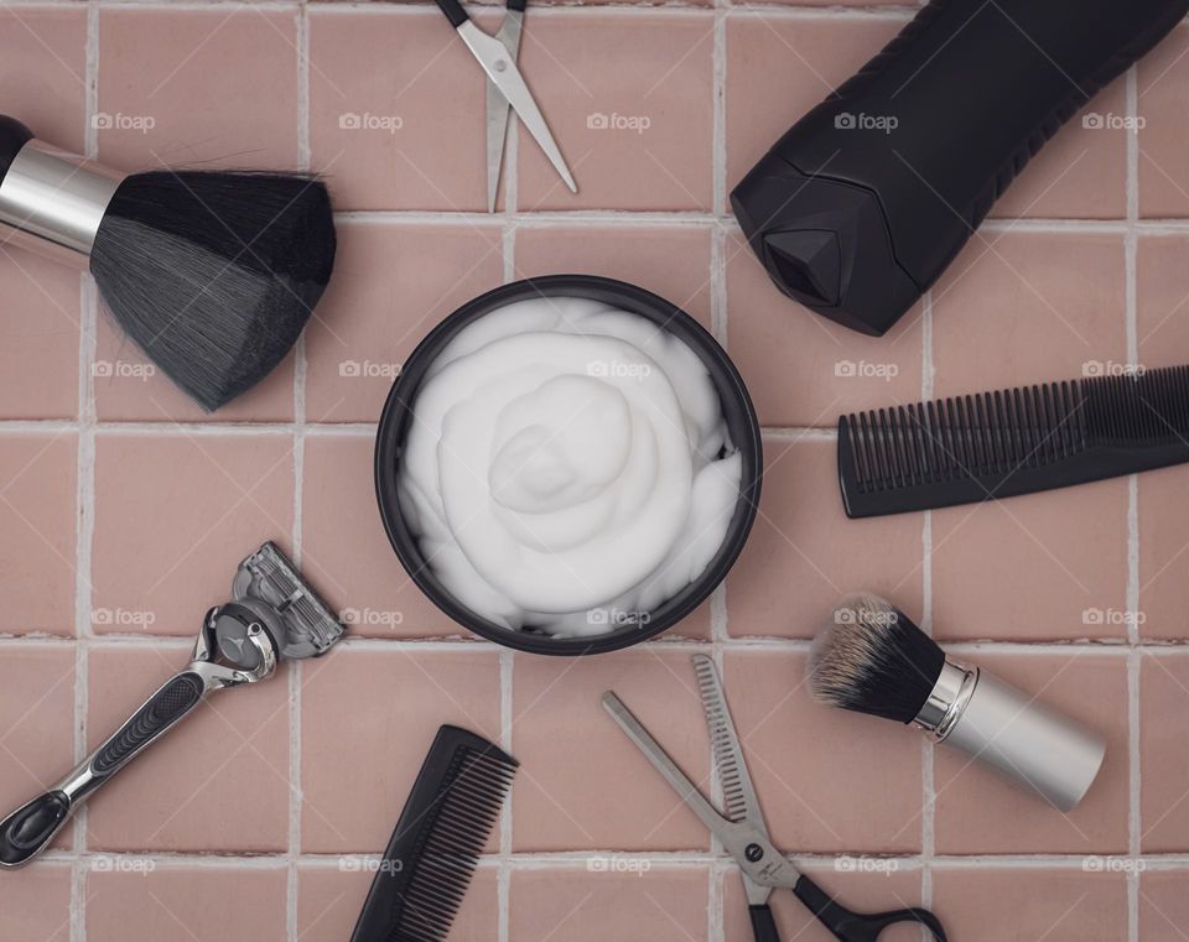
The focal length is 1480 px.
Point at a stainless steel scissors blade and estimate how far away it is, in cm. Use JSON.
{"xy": [499, 105], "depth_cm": 49.1}
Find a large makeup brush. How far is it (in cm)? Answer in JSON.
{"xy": [948, 701], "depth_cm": 47.4}
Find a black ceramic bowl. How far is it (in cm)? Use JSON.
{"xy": [632, 305], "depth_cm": 46.3}
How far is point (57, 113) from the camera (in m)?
0.495
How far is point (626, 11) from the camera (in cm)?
49.2
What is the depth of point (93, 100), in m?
0.495
